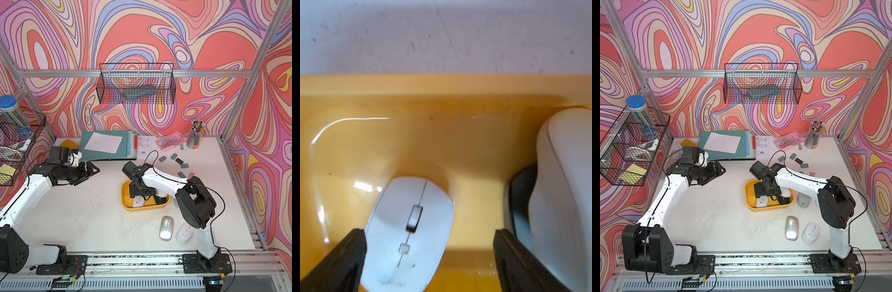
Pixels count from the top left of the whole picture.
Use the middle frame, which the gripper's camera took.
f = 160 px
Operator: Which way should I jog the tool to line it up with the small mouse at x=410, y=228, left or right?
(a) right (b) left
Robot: (b) left
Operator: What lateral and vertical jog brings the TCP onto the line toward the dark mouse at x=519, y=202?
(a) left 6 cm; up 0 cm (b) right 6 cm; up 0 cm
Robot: (b) right 6 cm; up 0 cm
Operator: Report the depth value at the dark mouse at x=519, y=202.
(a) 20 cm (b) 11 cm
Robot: (b) 11 cm
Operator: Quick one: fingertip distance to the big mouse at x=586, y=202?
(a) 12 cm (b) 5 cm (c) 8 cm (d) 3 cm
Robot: (c) 8 cm
